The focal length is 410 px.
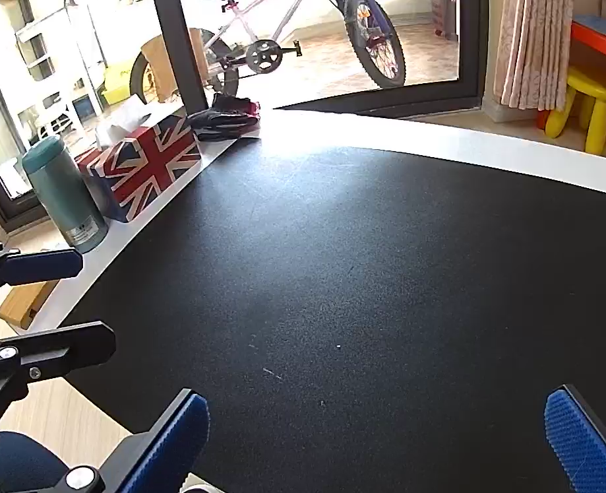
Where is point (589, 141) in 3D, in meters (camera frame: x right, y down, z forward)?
(0.946, -0.384, 1.097)

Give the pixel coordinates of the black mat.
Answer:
(408, 313)

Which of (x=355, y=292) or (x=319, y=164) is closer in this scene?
(x=355, y=292)

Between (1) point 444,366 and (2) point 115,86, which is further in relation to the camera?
(2) point 115,86

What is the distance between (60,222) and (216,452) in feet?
1.232

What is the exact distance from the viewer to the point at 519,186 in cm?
42.4

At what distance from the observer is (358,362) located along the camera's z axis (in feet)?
1.002

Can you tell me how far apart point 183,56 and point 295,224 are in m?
1.141

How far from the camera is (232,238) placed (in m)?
0.452

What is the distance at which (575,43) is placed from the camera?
1.103 meters

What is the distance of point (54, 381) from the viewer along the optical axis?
936 millimetres

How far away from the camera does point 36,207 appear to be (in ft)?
5.269

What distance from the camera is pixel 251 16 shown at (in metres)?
1.499

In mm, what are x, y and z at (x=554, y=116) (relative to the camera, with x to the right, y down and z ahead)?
(886, -498, 1217)

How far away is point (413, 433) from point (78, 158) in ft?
1.801

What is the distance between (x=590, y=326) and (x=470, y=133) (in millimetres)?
344

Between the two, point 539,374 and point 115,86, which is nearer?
point 539,374

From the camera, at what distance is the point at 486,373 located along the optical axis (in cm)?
27.1
